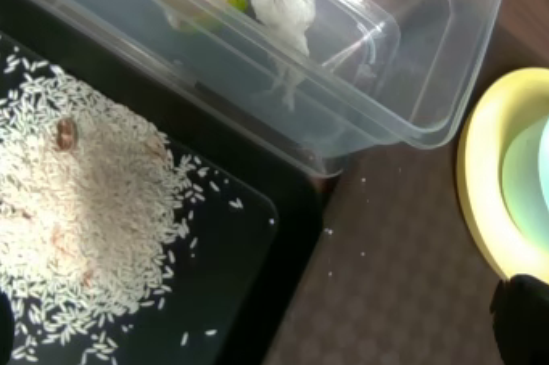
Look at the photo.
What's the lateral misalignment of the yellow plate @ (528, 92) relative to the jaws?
It comes to 0.227 m right.
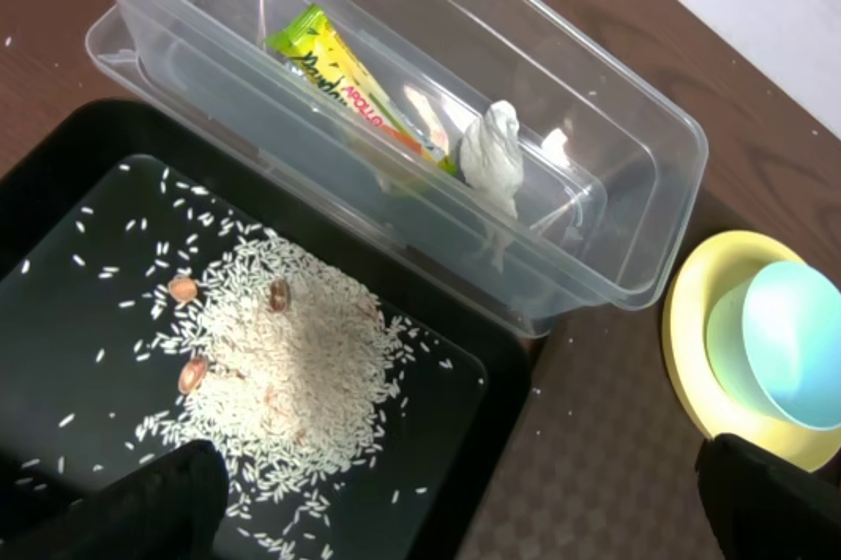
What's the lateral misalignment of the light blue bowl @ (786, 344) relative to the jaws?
It comes to 0.261 m right.
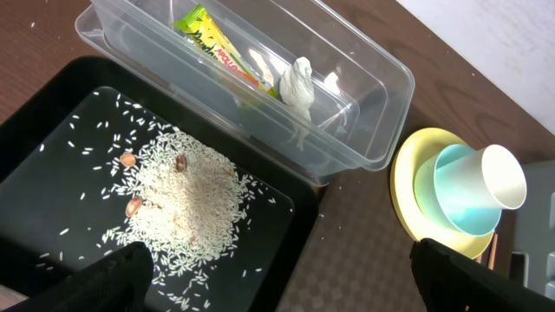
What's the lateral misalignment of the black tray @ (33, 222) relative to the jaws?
It comes to 0.210 m left.
